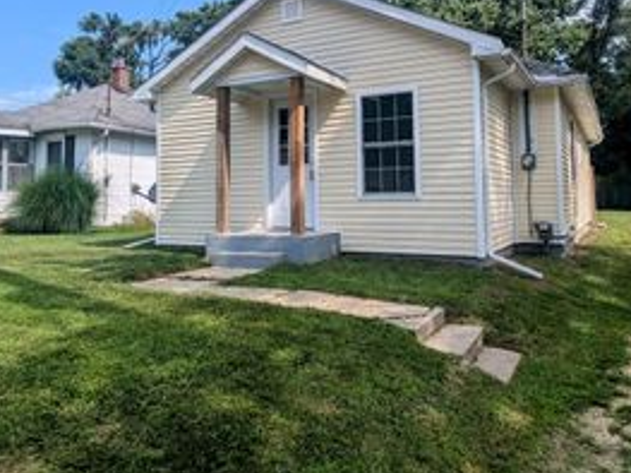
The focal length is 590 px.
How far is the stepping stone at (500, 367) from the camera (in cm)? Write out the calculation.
Edges: (479, 351), (517, 371)
True size ≈ 33.0 cm
Size in pixels = √((517 − 479)² + (371 − 351)²) = 43 px
Depth = focal length × true size ÷ size in pixels = 590 × 33.0 ÷ 43 = 452.8 cm
